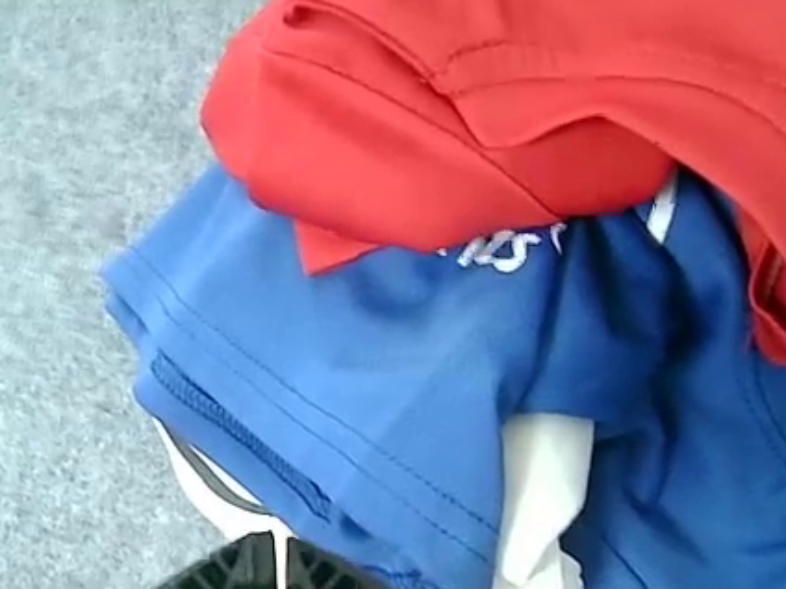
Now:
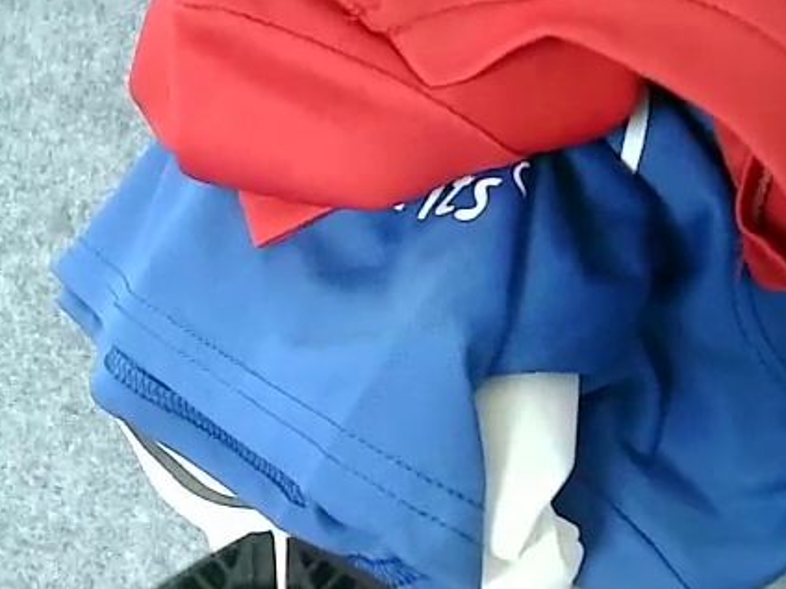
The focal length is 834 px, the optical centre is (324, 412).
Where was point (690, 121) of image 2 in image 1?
[714, 204]
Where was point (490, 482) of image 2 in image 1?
[506, 510]
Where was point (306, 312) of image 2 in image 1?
[347, 338]
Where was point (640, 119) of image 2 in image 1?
[667, 197]
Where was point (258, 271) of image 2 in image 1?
[306, 296]
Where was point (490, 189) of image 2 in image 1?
[529, 246]
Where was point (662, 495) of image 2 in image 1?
[659, 542]
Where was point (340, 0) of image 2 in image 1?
[413, 64]
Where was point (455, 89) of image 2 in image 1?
[506, 152]
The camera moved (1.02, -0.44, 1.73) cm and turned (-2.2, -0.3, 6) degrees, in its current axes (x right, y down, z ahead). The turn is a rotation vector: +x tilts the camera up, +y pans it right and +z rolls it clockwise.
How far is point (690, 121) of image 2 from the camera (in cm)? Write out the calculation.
Same point in image 1: (714, 204)
Lens distortion: small
Without the rotation = (714, 204) rotated by (2.2, 0.3, -6) degrees = (698, 129)
Parallax in x = 698 - 690 = 8 px, too small to triangulate
Estimated depth ~ 21.9 cm
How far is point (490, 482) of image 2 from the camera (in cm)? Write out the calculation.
Same point in image 1: (506, 510)
Lens distortion: small
Without the rotation = (506, 510) rotated by (2.2, 0.3, -6) degrees = (518, 458)
Parallax in x = 518 - 490 = 28 px
Pixels from centre = 518 - 324 = 194 px
Depth = (focal length * move right - pixels from centre * move ahead) / parallax = (834 * 1.02 - 194 * 1.73) / 28 = (850.68 - 335.62) / 28 = 515.06 / 28 = 18.4 cm
